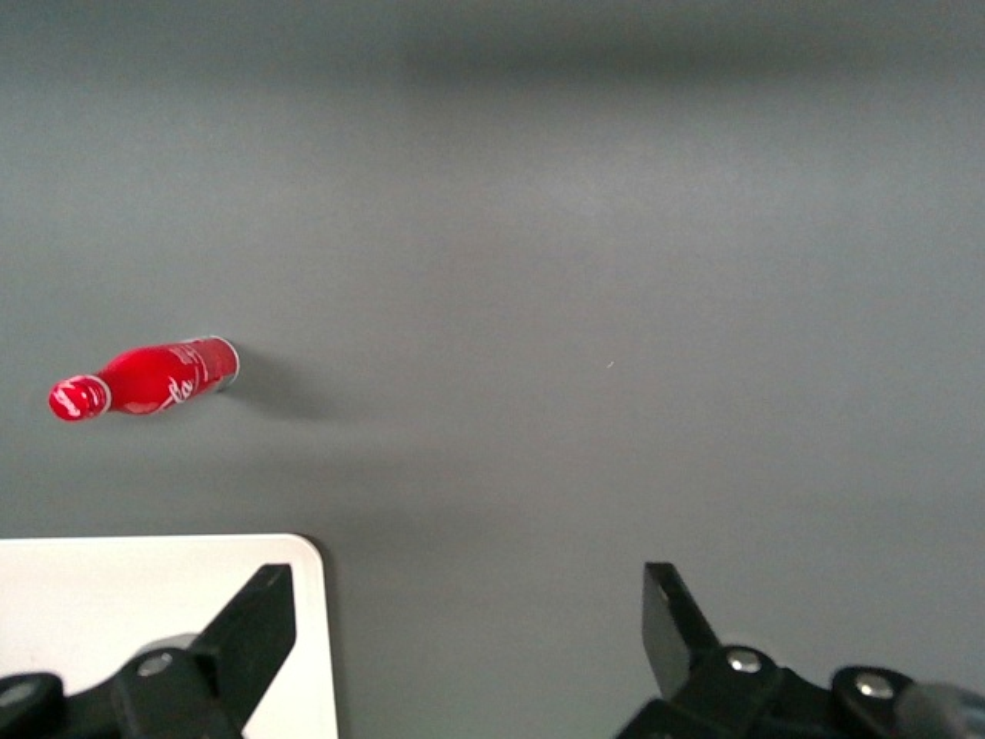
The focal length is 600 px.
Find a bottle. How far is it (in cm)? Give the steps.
Position in the image: (146, 377)
Endpoints: (137, 349), (150, 412)
Span in pixels = sqrt((150 - 137)^2 + (412 - 349)^2) = 64 px
True span ≈ 5.0 cm
Depth = focal length * true span / span in pixels = 600 * 5.0 / 64 = 46.9 cm
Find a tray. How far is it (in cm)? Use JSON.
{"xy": [156, 631], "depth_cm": 59.4}
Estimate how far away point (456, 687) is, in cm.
60.2
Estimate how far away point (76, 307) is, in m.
0.550
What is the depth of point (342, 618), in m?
0.592
